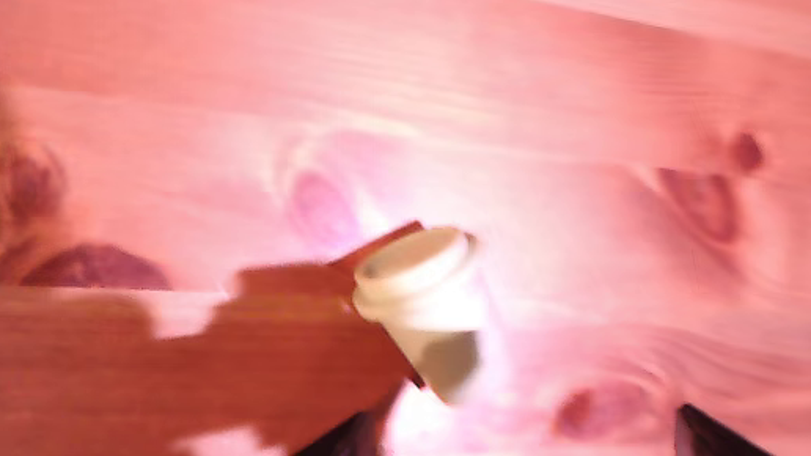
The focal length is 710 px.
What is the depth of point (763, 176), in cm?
25.7
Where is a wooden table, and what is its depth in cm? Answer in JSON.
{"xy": [615, 77], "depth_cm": 23.2}
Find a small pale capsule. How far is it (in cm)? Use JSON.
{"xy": [425, 305], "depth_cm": 17.9}
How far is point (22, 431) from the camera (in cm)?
16.9
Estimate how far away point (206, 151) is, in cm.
18.4
